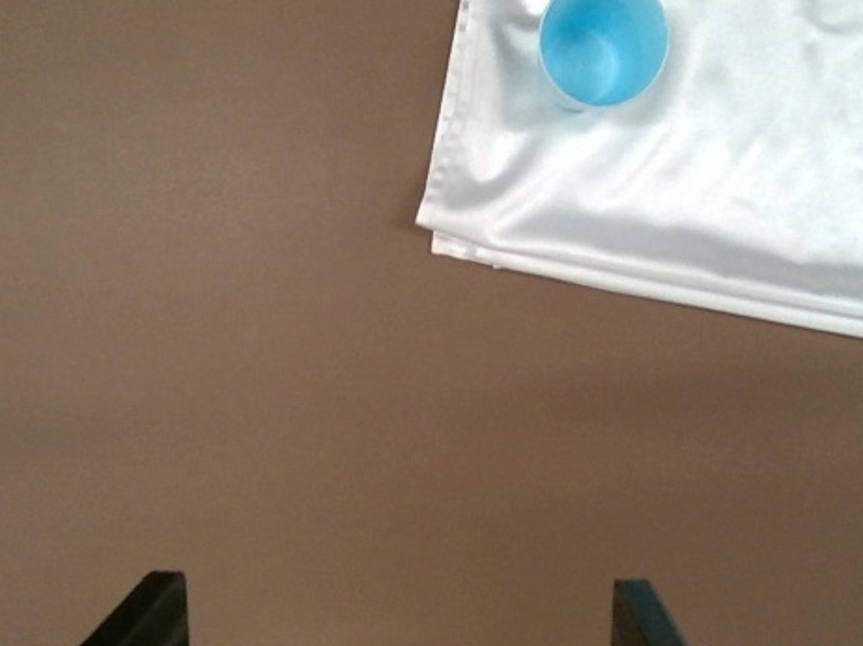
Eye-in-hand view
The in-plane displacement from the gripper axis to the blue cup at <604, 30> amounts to 0.116 metres to the right and 0.241 metres up.
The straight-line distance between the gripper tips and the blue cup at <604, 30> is 0.438 metres.
